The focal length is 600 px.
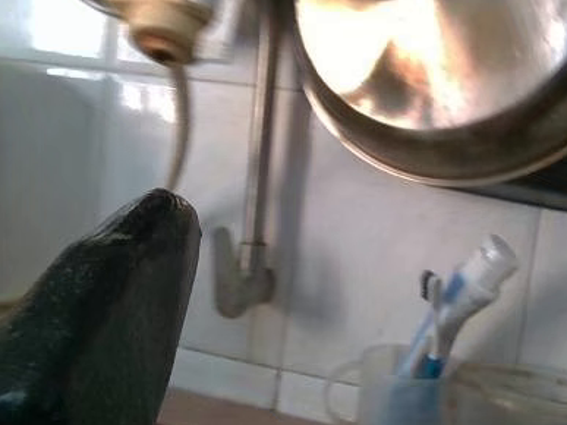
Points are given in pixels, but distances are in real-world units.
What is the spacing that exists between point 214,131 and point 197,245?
1.378ft

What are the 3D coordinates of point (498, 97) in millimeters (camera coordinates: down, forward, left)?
(-72, 357, -135)

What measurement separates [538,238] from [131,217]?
1.369 feet

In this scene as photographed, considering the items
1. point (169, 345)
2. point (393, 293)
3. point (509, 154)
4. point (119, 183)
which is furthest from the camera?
point (119, 183)

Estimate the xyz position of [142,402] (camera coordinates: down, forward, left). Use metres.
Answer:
(0.024, 0.078, 0.018)

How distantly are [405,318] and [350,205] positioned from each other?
103 millimetres

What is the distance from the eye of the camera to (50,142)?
1.866 ft

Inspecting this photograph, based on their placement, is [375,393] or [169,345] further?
[375,393]

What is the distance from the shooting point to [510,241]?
17.59 inches

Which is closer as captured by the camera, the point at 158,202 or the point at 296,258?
the point at 158,202

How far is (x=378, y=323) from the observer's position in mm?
486

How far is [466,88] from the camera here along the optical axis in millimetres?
367

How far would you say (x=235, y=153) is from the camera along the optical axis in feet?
1.68

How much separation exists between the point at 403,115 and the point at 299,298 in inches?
7.52

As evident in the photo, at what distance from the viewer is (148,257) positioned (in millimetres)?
80

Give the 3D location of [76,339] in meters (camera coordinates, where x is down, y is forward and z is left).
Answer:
(0.013, 0.063, 0.021)

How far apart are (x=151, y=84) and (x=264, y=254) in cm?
18.7

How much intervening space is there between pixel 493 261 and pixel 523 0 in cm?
16.4

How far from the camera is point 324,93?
0.44m

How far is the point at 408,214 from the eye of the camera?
18.51 inches

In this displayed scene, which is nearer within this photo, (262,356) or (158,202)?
(158,202)

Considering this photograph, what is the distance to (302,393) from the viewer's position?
0.51m

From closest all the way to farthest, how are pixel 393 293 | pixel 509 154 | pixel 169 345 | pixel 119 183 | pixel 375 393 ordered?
pixel 169 345, pixel 509 154, pixel 375 393, pixel 393 293, pixel 119 183
